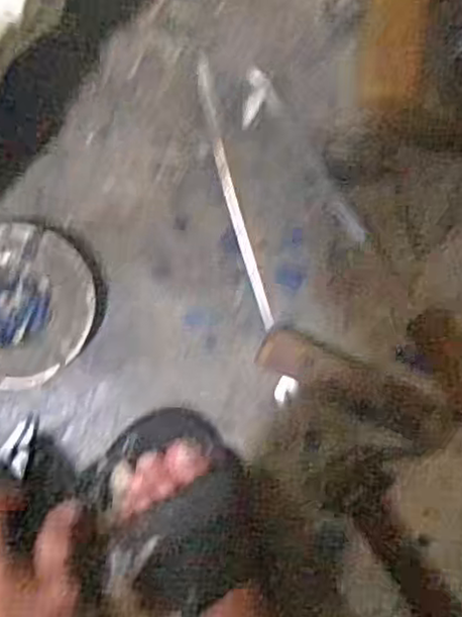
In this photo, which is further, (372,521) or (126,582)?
(372,521)

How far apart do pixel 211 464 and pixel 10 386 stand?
156 mm

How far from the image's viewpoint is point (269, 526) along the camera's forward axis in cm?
54.8

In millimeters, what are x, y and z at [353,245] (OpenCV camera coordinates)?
(101, -50, 562)

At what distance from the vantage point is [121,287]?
554 mm

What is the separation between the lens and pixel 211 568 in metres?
0.52

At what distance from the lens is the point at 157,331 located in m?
0.56

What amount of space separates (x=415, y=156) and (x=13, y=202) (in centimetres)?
31.2

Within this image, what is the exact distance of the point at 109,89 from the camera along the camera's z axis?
549mm

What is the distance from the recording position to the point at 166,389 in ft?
1.81

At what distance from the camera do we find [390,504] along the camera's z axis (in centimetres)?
56.1

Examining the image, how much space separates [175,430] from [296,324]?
4.91 inches

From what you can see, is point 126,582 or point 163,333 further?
point 163,333

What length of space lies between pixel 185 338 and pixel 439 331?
8.21 inches

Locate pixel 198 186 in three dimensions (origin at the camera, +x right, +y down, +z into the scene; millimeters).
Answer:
(-23, -95, 553)

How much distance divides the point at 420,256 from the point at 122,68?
0.907 ft

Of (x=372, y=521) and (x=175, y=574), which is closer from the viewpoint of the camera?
(x=175, y=574)

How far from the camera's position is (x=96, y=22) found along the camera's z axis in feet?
1.79

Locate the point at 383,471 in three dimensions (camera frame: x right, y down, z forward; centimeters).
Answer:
(12.5, 13.1, 55.6)

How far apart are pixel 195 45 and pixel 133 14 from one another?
0.05m

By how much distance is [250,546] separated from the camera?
539mm
